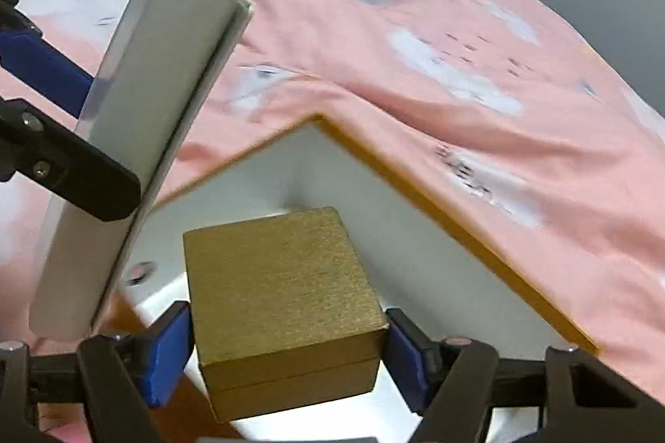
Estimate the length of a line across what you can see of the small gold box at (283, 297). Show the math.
Real size ≈ 6.2 cm
Opposite edges: (267, 217), (305, 405)
Size in pixels = sqrt((305 - 267)^2 + (405 - 217)^2) = 192 px
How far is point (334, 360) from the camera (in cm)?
13.1
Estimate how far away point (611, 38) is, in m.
1.477
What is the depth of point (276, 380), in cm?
13.1
